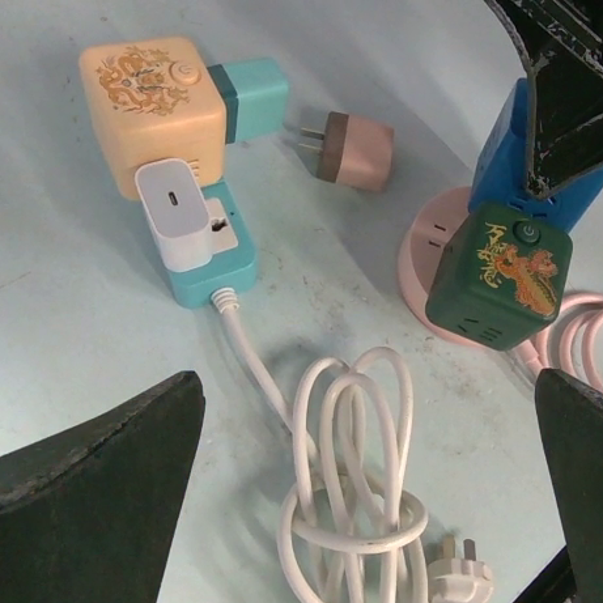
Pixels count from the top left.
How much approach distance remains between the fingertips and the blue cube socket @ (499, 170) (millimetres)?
169 millimetres
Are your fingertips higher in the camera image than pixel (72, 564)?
yes
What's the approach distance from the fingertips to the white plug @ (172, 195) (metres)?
0.135 metres
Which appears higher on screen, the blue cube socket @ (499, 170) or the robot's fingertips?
the blue cube socket @ (499, 170)
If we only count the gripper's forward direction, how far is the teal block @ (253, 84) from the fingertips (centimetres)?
21.2 centimetres
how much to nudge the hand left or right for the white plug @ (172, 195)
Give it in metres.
left 0.096 metres
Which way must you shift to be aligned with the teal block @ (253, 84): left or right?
left
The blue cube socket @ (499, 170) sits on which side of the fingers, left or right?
right
